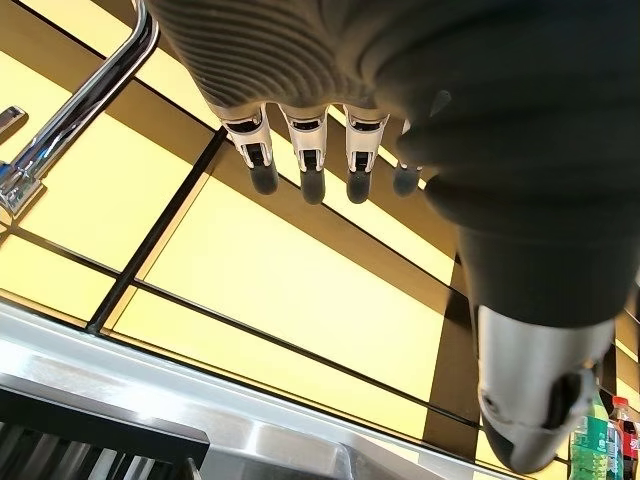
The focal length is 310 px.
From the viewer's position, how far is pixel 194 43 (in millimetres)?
68

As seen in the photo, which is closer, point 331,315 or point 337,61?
point 337,61

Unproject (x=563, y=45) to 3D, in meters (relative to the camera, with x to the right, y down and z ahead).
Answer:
(0.032, -0.028, 0.042)

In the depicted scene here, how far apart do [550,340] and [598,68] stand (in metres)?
0.046

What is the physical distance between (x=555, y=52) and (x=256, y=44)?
0.174 ft

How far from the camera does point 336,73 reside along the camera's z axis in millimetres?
69

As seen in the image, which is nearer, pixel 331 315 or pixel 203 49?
pixel 203 49

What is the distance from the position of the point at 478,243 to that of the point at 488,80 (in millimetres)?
28

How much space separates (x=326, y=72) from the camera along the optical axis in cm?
7.0

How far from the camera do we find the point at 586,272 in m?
0.054

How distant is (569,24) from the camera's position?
4.1 centimetres

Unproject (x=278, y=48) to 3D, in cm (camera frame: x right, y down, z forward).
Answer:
(-1.0, -4.3, 6.5)

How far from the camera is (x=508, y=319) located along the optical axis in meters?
0.064

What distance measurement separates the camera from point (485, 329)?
7.0 centimetres

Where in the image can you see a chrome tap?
[84,105]

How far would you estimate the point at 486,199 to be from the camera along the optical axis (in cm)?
5.6

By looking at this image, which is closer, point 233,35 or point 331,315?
point 233,35

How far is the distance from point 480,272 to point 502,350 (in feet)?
0.061
